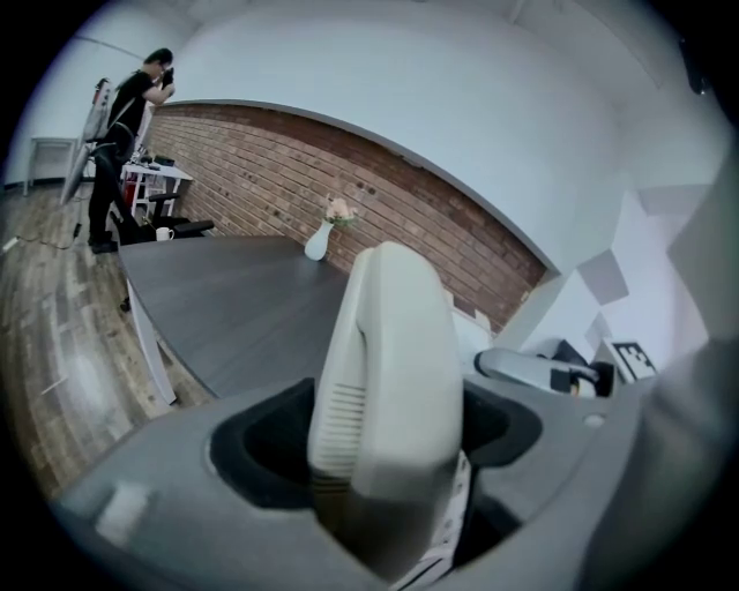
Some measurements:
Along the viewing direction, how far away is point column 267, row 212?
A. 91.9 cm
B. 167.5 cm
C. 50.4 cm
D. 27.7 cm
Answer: A.
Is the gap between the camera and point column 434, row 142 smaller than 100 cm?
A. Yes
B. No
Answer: A.
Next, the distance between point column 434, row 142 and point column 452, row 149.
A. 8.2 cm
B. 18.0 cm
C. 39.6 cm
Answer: A.
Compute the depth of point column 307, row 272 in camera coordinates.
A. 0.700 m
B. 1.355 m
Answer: A.
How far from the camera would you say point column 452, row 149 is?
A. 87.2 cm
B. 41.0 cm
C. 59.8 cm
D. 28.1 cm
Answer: C.
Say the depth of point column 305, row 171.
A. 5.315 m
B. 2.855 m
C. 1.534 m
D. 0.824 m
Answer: D.
